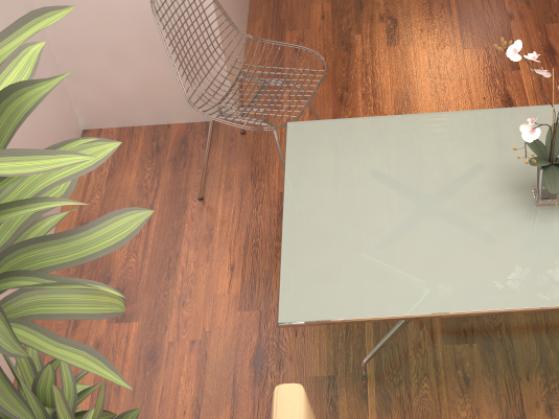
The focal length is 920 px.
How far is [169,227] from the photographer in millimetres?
3855

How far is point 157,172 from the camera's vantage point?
4.12 m

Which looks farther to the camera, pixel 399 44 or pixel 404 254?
pixel 399 44

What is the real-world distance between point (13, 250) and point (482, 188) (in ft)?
5.89

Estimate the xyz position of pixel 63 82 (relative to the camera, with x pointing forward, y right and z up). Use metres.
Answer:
(4.21, -0.93, 0.54)

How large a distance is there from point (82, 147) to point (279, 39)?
10.9 feet

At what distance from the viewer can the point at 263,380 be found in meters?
3.21

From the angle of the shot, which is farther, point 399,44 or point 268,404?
point 399,44

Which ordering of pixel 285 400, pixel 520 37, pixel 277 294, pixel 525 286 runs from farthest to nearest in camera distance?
1. pixel 520 37
2. pixel 277 294
3. pixel 525 286
4. pixel 285 400

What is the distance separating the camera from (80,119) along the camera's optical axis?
437 centimetres

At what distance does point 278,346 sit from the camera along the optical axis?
3318 millimetres

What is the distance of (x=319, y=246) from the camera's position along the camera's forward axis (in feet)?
9.42

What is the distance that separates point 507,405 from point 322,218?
88 centimetres

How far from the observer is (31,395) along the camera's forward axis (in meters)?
1.58

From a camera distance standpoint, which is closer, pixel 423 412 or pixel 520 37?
pixel 423 412

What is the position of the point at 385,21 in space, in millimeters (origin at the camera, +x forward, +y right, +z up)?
(4775, 541, 948)

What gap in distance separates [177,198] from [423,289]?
1.58 metres

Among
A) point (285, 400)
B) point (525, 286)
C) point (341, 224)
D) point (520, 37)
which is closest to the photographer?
point (285, 400)

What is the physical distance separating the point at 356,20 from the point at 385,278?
238 cm

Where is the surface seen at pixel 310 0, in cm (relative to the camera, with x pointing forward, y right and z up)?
(500, 17, 109)

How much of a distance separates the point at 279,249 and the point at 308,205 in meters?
0.70

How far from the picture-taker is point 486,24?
183 inches

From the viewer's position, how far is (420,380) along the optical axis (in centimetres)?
312
